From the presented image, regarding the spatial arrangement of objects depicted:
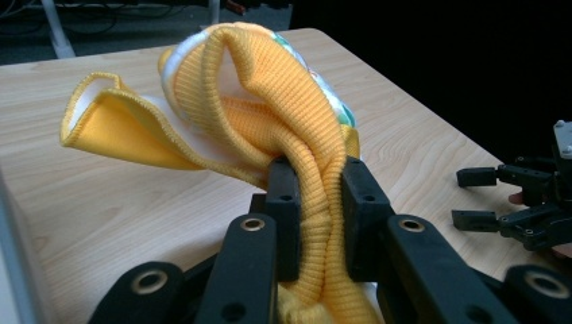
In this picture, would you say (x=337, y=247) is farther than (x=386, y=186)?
No

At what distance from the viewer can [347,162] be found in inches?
3.93

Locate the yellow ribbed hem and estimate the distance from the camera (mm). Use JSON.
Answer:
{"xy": [317, 203], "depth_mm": 91}

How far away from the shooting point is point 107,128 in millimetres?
104

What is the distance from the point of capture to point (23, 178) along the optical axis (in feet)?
0.79

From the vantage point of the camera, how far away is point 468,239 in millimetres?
312

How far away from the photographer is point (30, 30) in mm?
1400

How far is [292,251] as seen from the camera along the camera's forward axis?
0.261 ft

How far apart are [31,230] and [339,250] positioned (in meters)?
0.25

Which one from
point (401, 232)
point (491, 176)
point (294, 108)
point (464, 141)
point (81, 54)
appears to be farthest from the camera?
point (81, 54)

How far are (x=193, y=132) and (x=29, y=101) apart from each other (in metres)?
0.30

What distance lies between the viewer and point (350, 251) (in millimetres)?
82

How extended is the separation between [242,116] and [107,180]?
216mm

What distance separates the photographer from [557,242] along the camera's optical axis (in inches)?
10.25

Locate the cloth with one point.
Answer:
(223, 101)

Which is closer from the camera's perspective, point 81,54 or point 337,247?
point 337,247

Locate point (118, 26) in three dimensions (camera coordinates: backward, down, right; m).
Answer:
(-1.587, -0.743, -0.919)

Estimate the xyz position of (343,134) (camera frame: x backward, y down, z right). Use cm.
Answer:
(-11.0, -1.0, 2.1)

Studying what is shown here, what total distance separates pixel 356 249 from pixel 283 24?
7.482ft
